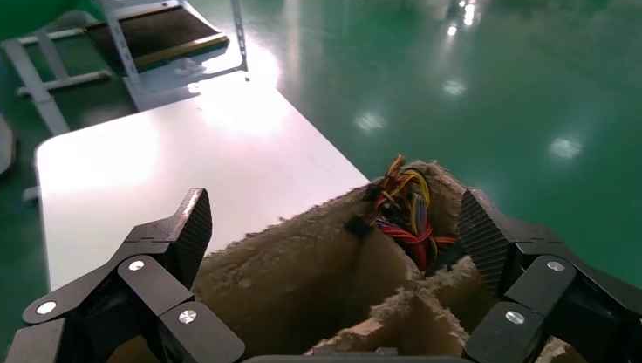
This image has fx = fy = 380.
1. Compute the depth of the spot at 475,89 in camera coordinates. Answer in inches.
93.3 in
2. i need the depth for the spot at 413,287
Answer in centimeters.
33.0 cm
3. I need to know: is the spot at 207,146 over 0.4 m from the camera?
Yes
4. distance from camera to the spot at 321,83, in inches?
95.2 in
